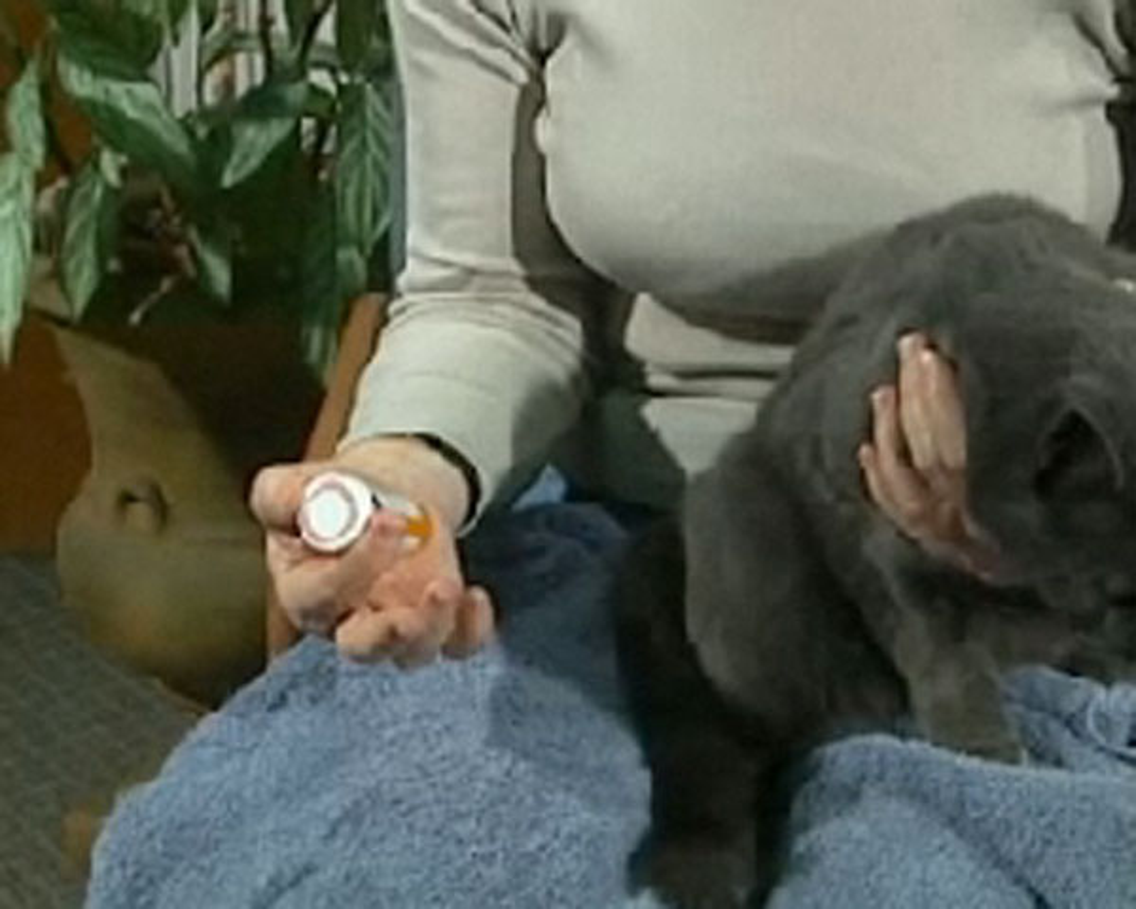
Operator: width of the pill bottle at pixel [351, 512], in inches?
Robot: Close to 1.4 inches.
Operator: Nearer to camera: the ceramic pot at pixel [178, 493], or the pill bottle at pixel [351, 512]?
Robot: Closer: the pill bottle
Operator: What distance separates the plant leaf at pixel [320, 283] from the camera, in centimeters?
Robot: Close to 287.7 centimeters.
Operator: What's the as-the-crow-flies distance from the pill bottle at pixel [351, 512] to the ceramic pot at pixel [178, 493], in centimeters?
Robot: ~119.6 centimeters
